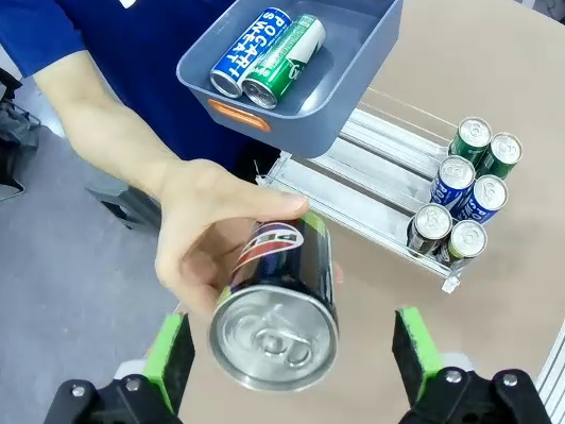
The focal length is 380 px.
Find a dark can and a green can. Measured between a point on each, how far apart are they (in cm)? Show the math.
Dark can: at (430, 226), depth ≈ 49.8 cm
Green can: at (281, 65), depth ≈ 44.1 cm
Difference across the image ≈ 28.2 cm
Depth difference = 49.8 - 44.1 = 5.7 cm
Straight-line distance = √(difference across the image² + depth difference²) = √(28.2² + 5.7²) = 28.8 cm
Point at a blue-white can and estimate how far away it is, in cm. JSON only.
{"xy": [454, 180], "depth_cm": 49.6}
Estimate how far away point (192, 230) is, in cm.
25.9
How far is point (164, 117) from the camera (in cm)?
59.8
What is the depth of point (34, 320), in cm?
160.3
